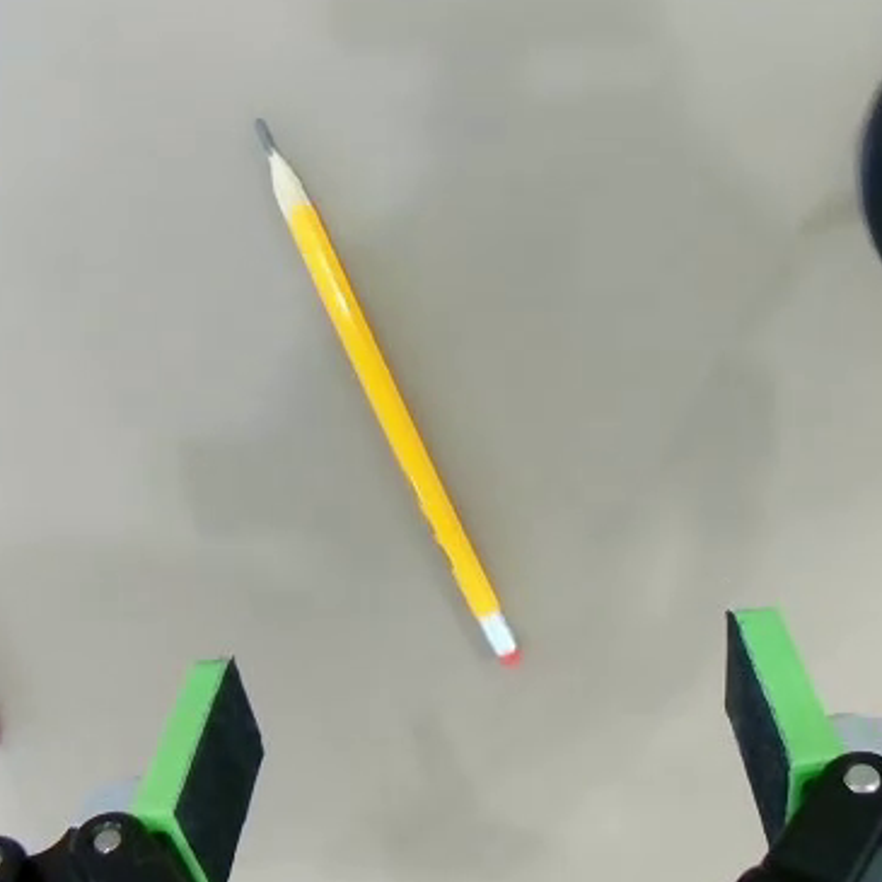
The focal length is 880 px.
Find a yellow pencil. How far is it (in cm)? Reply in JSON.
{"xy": [317, 254], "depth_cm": 21.2}
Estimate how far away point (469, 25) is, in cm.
20.2
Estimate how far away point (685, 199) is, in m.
0.21
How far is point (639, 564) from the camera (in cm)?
24.2
